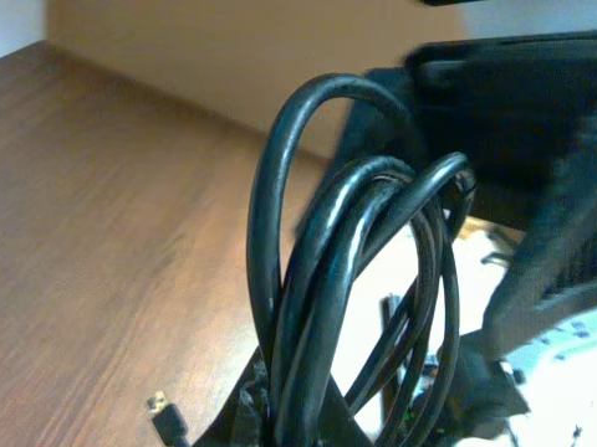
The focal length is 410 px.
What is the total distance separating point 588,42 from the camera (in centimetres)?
12.1

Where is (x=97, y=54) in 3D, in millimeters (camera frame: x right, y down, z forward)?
(-407, -344, 809)

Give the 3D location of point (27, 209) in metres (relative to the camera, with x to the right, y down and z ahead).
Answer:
(-0.340, -0.018, 0.500)

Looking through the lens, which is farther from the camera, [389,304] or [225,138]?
[225,138]

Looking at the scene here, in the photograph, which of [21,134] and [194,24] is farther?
[194,24]

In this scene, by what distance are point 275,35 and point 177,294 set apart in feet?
1.73

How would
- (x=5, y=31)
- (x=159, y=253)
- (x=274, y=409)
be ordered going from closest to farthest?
(x=274, y=409)
(x=159, y=253)
(x=5, y=31)

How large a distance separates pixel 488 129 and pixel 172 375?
15.60 inches

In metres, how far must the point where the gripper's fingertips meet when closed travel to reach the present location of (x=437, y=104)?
0.11

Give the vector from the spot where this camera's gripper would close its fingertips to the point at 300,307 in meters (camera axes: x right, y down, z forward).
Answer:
(0.002, -0.018, -0.020)

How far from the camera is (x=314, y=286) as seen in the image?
0.08 metres

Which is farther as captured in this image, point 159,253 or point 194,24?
point 194,24

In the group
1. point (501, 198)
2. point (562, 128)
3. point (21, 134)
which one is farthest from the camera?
point (21, 134)

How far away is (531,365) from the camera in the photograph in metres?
0.36

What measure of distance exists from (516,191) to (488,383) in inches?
11.71

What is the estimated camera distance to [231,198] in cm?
67.0

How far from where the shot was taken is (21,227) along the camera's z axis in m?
0.48

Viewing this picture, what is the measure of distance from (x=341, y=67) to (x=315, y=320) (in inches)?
30.81

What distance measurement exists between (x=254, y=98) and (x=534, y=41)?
0.74m

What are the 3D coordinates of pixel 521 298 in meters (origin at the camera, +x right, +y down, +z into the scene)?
(0.052, 0.018, 0.094)

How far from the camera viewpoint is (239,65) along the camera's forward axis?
2.617ft

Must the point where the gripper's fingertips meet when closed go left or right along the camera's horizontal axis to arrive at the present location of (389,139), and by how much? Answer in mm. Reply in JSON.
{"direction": "right", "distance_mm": 34}

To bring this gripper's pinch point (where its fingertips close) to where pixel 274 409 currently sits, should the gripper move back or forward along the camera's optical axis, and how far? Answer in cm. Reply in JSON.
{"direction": "back", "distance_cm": 3.0}

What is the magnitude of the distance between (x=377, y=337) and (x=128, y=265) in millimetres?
350

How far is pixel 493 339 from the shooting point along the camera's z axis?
95mm

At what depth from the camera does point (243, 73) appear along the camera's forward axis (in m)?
0.81

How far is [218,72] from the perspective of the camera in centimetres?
80.9
